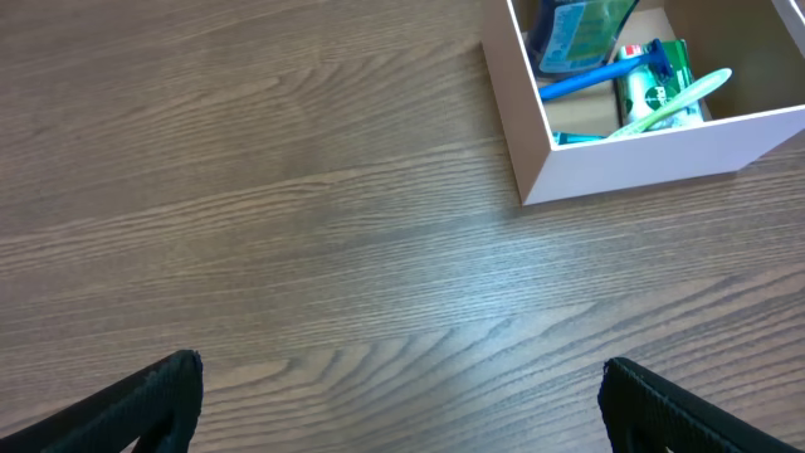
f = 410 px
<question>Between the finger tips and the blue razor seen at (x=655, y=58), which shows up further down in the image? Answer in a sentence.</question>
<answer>The finger tips are further down in the image.</answer>
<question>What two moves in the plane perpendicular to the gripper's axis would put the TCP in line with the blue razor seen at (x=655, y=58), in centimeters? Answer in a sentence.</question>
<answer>Aligning the claw with the blue razor seen at (x=655, y=58) in the gripper's frame takes 21.4 cm right and 5.0 cm up.</answer>
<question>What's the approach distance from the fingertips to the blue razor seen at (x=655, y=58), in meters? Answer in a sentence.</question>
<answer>In the gripper's forward direction, the gap from the tips to the blue razor seen at (x=655, y=58) measures 0.302 m.</answer>
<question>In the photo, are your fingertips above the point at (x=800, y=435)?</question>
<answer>Yes.</answer>
